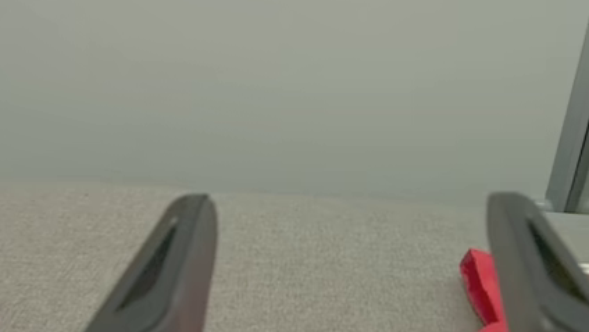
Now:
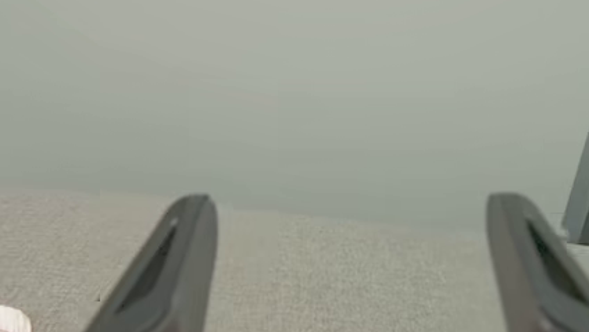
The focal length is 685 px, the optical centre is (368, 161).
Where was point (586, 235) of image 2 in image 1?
[571, 204]
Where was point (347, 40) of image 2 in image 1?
[321, 19]
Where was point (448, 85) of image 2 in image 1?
[424, 60]
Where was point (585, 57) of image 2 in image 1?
[561, 26]
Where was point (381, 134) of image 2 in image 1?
[360, 112]
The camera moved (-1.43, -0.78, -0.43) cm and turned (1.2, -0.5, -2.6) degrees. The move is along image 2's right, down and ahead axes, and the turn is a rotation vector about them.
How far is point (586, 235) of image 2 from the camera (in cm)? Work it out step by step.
Same point in image 1: (571, 204)
Lens distortion: small
Corrected for the turn = (571, 204) rotated by (-1.2, 0.5, 2.6) degrees = (575, 228)
Shift in x = 575 - 586 = -11 px
Pixels from centre = 575 - 368 = 207 px
Depth = (focal length × move right - pixels from centre × move ahead) / shift = (685 × (-1.43) - 207 × (-0.43)) / (-11) = (-979.55 - (-89.01)) / (-11) = -890.54 / (-11) = 81.0 cm
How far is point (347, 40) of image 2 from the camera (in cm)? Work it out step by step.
Same point in image 1: (321, 19)
Lens distortion: small
Corrected for the turn = (321, 19) rotated by (-1.2, 0.5, 2.6) degrees = (333, 32)
Shift in x = 333 - 347 = -14 px
Pixels from centre = 333 - 368 = -35 px
Depth = (focal length × move right - pixels from centre × move ahead) / shift = (685 × (-1.43) - (-35) × (-0.43)) / (-14) = (-979.55 - 15.05) / (-14) = -994.6 / (-14) = 71.0 cm
